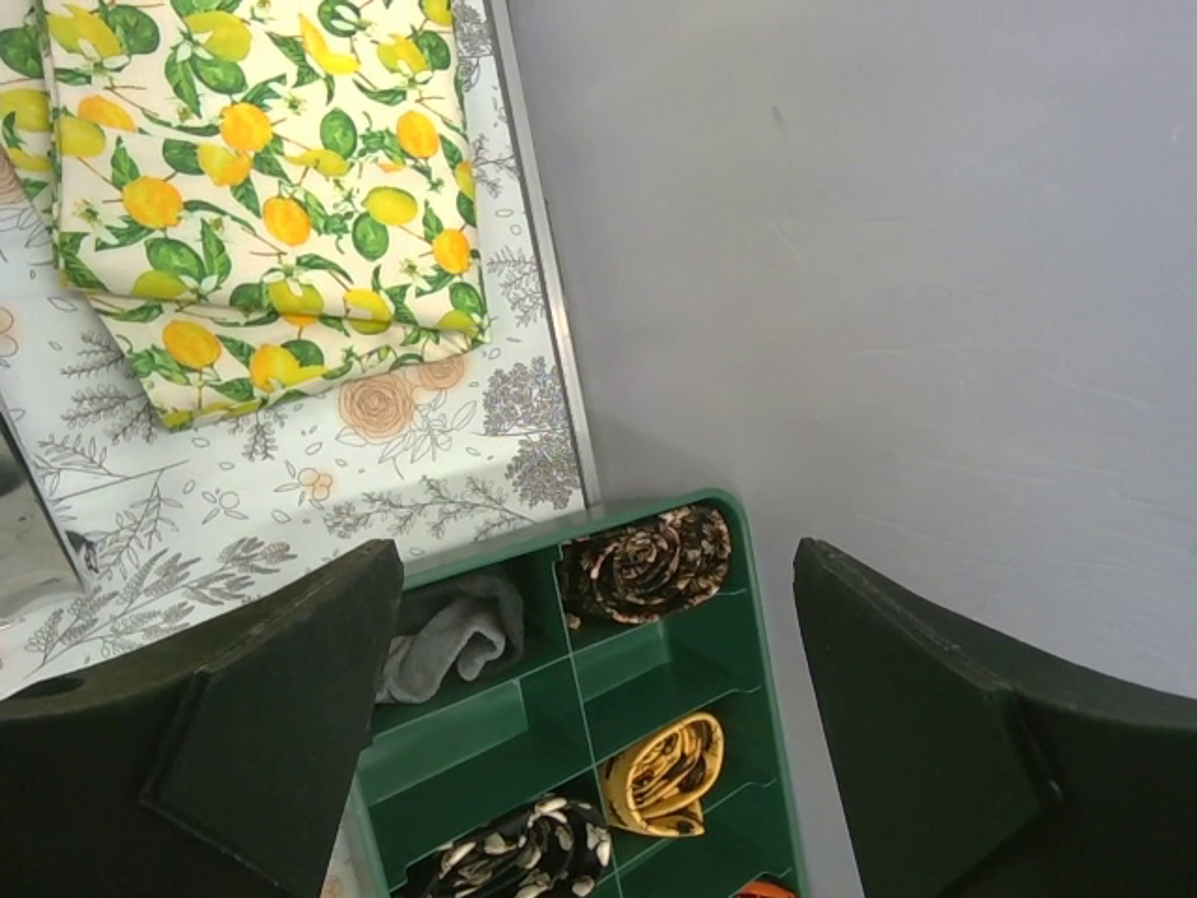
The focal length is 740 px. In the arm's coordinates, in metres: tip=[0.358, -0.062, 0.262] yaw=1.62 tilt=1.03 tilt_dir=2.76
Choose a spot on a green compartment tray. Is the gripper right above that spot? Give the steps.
Green compartment tray: pixel (563, 526)
Going straight down, the gripper lands at: (301, 505)
Gap right in the image ≈ 0.113 m
Gap up in the image ≈ -0.012 m
Image right, in the arm's axes = (cos(yaw), sin(yaw)) = (cos(1.62), sin(1.62)) = (-0.049, 0.999)
Image up, in the arm's axes = (-sin(yaw), cos(yaw)) = (-0.999, -0.049)
Move = gap right * image right + gap up * image up = 0.113 * (-0.049, 0.999) + (-0.012) * (-0.999, -0.049) = (0.006, 0.113) m
New position = tip + move = (0.358, -0.062) + (0.006, 0.113) = (0.364, 0.051) m
Length of the move = sqrt(0.006^2 + 0.113^2) = 0.113 m
Lined up (within 0.02 m)? 0.113 >= 0.02, so no
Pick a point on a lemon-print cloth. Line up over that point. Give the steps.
Lemon-print cloth: pixel (260, 188)
Going straight down, the gripper lands at: (301, 505)
Gap right in the image ≈ -0.024 m
Gap up in the image ≈ 0.144 m
Image right, in the arm's axes = (cos(yaw), sin(yaw)) = (cos(1.62), sin(1.62)) = (-0.049, 0.999)
Image up, in the arm's axes = (-sin(yaw), cos(yaw)) = (-0.999, -0.049)
Move = gap right * image right + gap up * image up = -0.024 * (-0.049, 0.999) + 0.144 * (-0.999, -0.049) = (-0.143, -0.031) m
New position = tip + move = (0.358, -0.062) + (-0.143, -0.031) = (0.215, -0.093) m
Length of the move = sqrt((-0.143)^2 + (-0.031)^2) = 0.146 m
Lined up already (within 0.02 m)? 0.146 >= 0.02, so no
